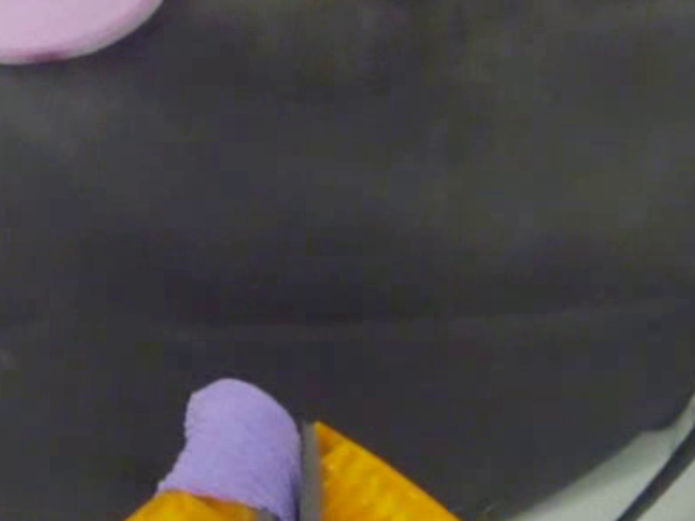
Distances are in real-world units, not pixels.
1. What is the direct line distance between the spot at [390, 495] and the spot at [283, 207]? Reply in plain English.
The straight-line distance between the spot at [390, 495] and the spot at [283, 207] is 0.387m.
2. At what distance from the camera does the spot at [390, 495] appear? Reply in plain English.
The depth of the spot at [390, 495] is 0.112m.
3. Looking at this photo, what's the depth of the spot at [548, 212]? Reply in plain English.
The estimated depth of the spot at [548, 212] from the camera is 0.523m.
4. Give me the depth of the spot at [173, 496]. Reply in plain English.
The distance from the camera to the spot at [173, 496] is 0.105m.
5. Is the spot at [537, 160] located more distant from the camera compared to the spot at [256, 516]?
Yep
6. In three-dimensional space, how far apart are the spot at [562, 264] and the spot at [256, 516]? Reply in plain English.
The direct distance between the spot at [562, 264] and the spot at [256, 516] works out to 0.520m.
